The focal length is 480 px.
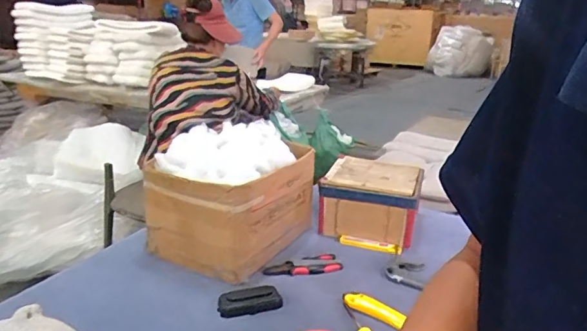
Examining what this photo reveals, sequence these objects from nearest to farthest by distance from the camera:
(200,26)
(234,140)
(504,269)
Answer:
(504,269)
(234,140)
(200,26)

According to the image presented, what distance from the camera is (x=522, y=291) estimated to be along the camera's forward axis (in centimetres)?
27.4

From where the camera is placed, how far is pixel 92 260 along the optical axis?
0.970m

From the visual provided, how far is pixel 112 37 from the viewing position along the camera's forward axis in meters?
2.681

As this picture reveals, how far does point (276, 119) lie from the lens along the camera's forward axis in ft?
8.174

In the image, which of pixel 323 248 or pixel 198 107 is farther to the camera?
pixel 198 107

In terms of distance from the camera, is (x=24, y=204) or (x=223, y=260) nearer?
(x=223, y=260)

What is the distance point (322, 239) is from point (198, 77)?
116.3 cm

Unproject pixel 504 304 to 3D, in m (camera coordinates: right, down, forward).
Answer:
(0.130, 0.086, 0.295)

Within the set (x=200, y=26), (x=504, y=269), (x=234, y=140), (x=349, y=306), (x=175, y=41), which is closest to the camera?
(x=504, y=269)

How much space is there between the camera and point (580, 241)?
0.739ft

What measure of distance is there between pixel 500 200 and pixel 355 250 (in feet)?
2.404

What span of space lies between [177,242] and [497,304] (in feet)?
2.399

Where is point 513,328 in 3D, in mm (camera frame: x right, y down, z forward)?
(129, 95, 280)

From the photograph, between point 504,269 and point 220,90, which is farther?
point 220,90

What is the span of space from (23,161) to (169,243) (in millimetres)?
2021

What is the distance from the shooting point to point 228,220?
33.36 inches

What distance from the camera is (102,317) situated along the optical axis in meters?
0.786

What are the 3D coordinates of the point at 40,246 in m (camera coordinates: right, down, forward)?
(-1.130, 0.361, 2.131)

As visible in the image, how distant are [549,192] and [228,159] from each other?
743 mm

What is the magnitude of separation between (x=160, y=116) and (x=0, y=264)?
949 mm

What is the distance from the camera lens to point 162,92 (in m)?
2.026

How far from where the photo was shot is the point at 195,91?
6.633 ft
